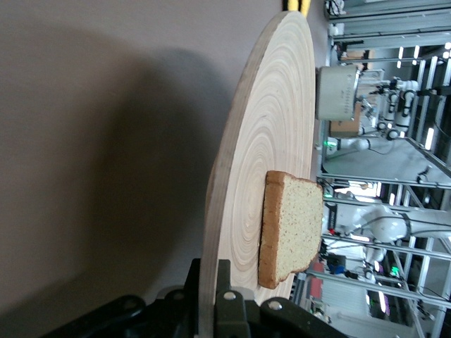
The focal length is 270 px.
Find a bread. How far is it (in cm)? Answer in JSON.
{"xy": [288, 224], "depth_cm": 26.9}
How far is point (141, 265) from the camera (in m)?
0.198
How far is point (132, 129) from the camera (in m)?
0.177
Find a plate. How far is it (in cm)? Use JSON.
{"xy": [261, 154], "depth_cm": 23.4}
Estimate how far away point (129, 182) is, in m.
0.179
